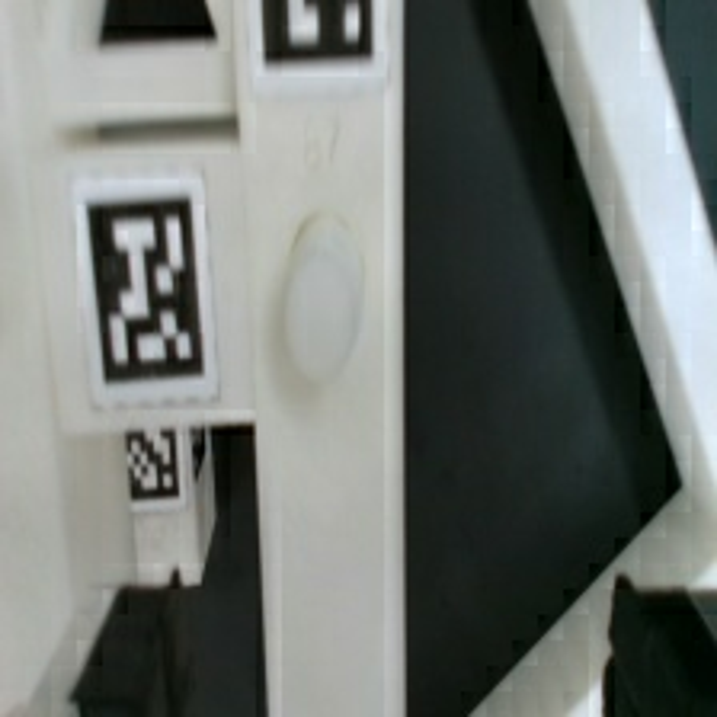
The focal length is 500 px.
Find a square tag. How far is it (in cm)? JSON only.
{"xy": [142, 283], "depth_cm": 9.8}
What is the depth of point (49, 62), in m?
0.099
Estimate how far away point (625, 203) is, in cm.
17.1
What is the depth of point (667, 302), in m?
0.174
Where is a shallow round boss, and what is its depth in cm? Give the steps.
Position in the image: (321, 296)
Edges: (283, 299), (363, 299)
Size in pixels = 363 − 283 = 80 px
Actual size ≈ 1.3 cm
Distance from the camera = focal length × actual size / size in pixels = 500 × 1.3 / 80 = 8.1 cm
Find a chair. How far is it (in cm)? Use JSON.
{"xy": [305, 513], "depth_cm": 10.7}
